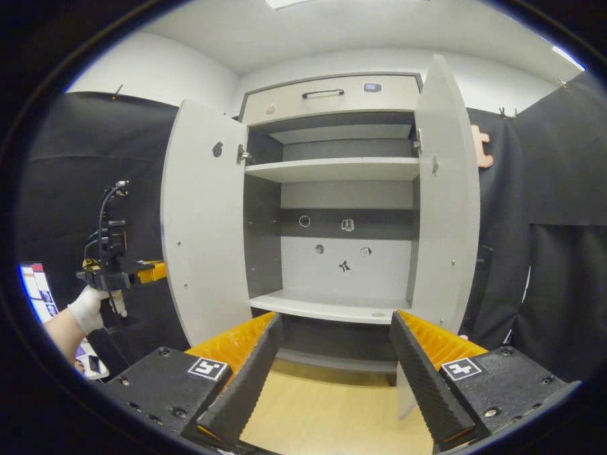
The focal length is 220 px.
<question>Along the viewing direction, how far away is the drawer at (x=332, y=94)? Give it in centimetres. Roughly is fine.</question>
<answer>48 centimetres</answer>
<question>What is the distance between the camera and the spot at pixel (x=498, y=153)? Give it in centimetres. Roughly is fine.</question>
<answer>72 centimetres</answer>
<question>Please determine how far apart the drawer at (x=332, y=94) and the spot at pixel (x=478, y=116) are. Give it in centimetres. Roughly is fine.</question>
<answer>99 centimetres</answer>
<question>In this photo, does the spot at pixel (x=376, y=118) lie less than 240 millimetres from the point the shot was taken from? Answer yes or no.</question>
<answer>no</answer>
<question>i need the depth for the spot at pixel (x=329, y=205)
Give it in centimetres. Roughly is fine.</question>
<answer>84 centimetres</answer>
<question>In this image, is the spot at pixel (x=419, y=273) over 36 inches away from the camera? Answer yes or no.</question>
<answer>no</answer>
